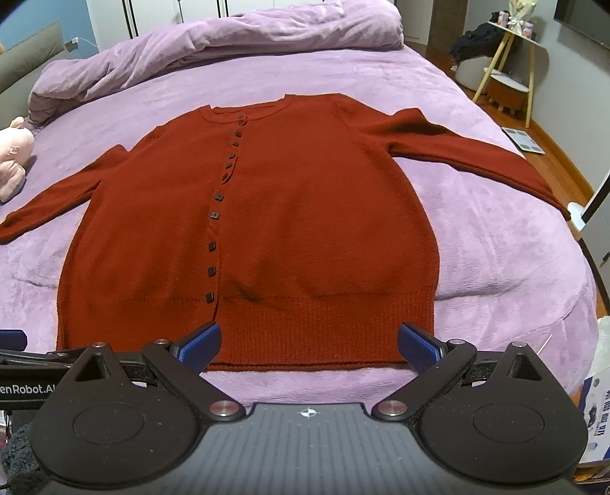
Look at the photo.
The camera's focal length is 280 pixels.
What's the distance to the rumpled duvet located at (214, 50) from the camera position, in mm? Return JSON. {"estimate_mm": 769}
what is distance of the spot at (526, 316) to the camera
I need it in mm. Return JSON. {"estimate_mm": 247}
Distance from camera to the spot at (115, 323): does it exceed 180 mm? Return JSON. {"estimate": true}
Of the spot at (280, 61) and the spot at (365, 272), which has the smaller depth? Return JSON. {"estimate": "spot at (365, 272)"}
